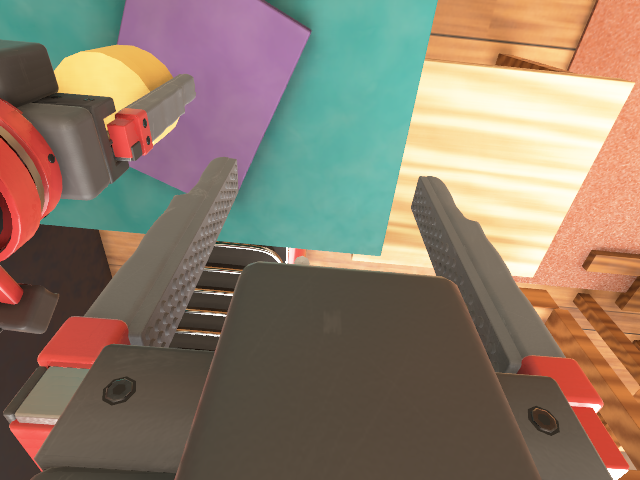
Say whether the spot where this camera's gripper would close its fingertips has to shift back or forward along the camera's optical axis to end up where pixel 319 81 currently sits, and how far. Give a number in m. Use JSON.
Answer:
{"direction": "forward", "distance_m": 0.217}

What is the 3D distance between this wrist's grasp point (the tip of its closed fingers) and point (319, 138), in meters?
0.266

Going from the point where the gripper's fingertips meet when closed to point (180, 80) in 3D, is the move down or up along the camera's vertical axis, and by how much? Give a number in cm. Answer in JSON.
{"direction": "up", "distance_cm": 8.8}

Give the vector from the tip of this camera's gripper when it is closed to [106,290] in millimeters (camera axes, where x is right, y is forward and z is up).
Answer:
(-55, -79, -38)

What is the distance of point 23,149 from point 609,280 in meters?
1.860

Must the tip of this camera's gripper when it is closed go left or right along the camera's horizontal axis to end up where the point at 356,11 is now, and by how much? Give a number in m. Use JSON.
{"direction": "right", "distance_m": 0.032}

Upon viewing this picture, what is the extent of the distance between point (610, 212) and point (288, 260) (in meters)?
1.164

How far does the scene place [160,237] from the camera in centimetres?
10.6

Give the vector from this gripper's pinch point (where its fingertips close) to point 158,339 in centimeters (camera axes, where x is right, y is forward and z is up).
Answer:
(-4.2, -7.9, -5.0)

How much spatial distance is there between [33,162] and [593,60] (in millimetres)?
1362

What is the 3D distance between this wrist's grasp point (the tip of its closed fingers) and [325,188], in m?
0.286

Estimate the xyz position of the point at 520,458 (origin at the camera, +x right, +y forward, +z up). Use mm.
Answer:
(17, 32, -19)

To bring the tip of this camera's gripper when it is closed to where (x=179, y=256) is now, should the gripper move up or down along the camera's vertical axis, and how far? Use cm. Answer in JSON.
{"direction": "down", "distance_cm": 3.0}

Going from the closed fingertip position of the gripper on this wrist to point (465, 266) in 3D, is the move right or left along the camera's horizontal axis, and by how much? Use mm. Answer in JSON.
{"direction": "right", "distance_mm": 41}

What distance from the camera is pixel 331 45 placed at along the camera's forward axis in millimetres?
365

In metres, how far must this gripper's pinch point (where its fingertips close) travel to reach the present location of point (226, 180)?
0.046

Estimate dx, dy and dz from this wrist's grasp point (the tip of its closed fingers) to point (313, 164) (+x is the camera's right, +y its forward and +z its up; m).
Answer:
(-0.011, 0.267, 0.064)

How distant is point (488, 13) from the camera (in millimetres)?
1007

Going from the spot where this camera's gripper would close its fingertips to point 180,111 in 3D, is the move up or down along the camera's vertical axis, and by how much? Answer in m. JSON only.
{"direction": "up", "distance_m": 0.062}

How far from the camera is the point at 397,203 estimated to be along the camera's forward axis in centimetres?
78.0
